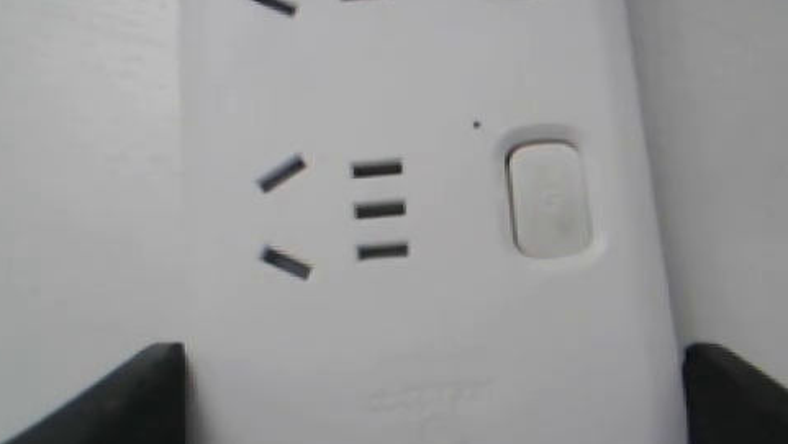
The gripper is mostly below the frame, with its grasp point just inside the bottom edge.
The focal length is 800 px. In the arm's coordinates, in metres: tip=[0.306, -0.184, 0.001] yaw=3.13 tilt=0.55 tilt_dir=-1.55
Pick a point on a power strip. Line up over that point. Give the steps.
Power strip: at (431, 338)
Going straight down, the gripper lands at: (442, 435)
Gap right in the picture: about -0.001 m
Gap up in the picture: about 0.014 m
Picture right, in the arm's axes = (cos(yaw), sin(yaw)) = (cos(3.13), sin(3.13)) = (-1.000, 0.012)
Picture up, in the arm's axes = (-sin(yaw), cos(yaw)) = (-0.012, -1.000)
Move = gap right * picture right + gap up * picture up = -0.001 * (-1.000, 0.012) + 0.014 * (-0.012, -1.000) = (0.001, -0.014) m
New position = tip + move = (0.306, -0.184) + (0.001, -0.014) = (0.307, -0.198) m
Length of the move = sqrt(0.001^2 + (-0.014)^2) = 0.014 m
Lined up already (within 0.02 m)? 0.014 < 0.02, so yes
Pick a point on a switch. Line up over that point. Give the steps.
Switch: at (544, 171)
Going straight down, the gripper lands at: (442, 435)
Gap right in the picture: about 0.016 m
Gap up in the picture: about 0.037 m
Picture right, in the arm's axes = (cos(yaw), sin(yaw)) = (cos(3.13), sin(3.13)) = (-1.000, 0.012)
Picture up, in the arm's axes = (-sin(yaw), cos(yaw)) = (-0.012, -1.000)
Move = gap right * picture right + gap up * picture up = 0.016 * (-1.000, 0.012) + 0.037 * (-0.012, -1.000) = (-0.016, -0.037) m
New position = tip + move = (0.306, -0.184) + (-0.016, -0.037) = (0.290, -0.221) m
Length of the move = sqrt((-0.016)^2 + (-0.037)^2) = 0.040 m
Lined up already (within 0.02 m)? 0.040 >= 0.02, so no
